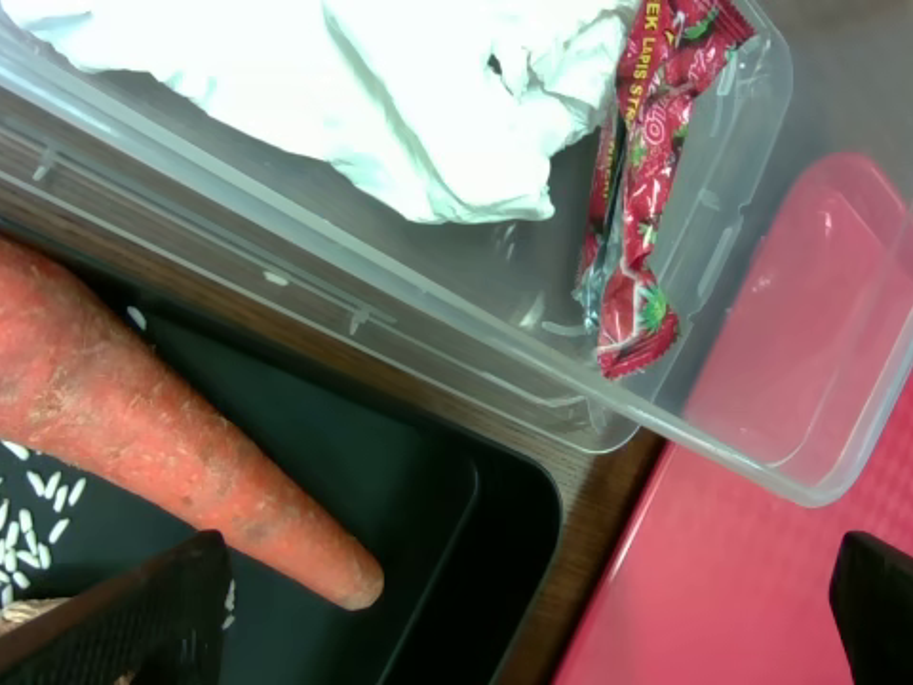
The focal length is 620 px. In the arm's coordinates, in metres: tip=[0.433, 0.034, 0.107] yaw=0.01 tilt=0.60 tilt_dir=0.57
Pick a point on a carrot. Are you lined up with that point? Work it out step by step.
Carrot: pixel (48, 377)
Where the gripper would land if lowered vertically: (349, 404)
Error right in the picture ≈ -0.069 m
Error up in the picture ≈ 0.022 m
Picture right, in the arm's axes = (cos(yaw), sin(yaw)) = (cos(0.01), sin(0.01)) = (1.000, 0.010)
Picture up, in the arm's axes = (-sin(yaw), cos(yaw)) = (-0.010, 1.000)
Move = error right * picture right + error up * picture up = -0.069 * (1.000, 0.010) + 0.022 * (-0.010, 1.000) = (-0.069, 0.021) m
Target = tip + move = (0.433, 0.034) + (-0.069, 0.021) = (0.364, 0.055) m
Length of the move = sqrt((-0.069)^2 + 0.021^2) = 0.072 m
Lined up (within 0.02 m)? 0.072 >= 0.02, so no
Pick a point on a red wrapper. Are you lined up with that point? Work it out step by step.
Red wrapper: pixel (691, 31)
Where the gripper would land if lowered vertically: (349, 404)
Error right in the picture ≈ 0.098 m
Error up in the picture ≈ 0.116 m
Picture right, in the arm's axes = (cos(yaw), sin(yaw)) = (cos(0.01), sin(0.01)) = (1.000, 0.010)
Picture up, in the arm's axes = (-sin(yaw), cos(yaw)) = (-0.010, 1.000)
Move = error right * picture right + error up * picture up = 0.098 * (1.000, 0.010) + 0.116 * (-0.010, 1.000) = (0.097, 0.117) m
Target = tip + move = (0.433, 0.034) + (0.097, 0.117) = (0.530, 0.151) m
Length of the move = sqrt(0.097^2 + 0.117^2) = 0.152 m
Lined up (within 0.02 m)? 0.152 >= 0.02, so no
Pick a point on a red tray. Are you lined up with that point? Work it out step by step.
Red tray: pixel (708, 611)
Where the gripper would land if lowered vertically: (349, 404)
Error right in the picture ≈ 0.170 m
Error up in the picture ≈ -0.125 m
Picture right, in the arm's axes = (cos(yaw), sin(yaw)) = (cos(0.01), sin(0.01)) = (1.000, 0.010)
Picture up, in the arm's axes = (-sin(yaw), cos(yaw)) = (-0.010, 1.000)
Move = error right * picture right + error up * picture up = 0.170 * (1.000, 0.010) + (-0.125) * (-0.010, 1.000) = (0.171, -0.123) m
Target = tip + move = (0.433, 0.034) + (0.171, -0.123) = (0.604, -0.089) m
Length of the move = sqrt(0.171^2 + (-0.123)^2) = 0.211 m
Lined up (within 0.02 m)? 0.211 >= 0.02, so no
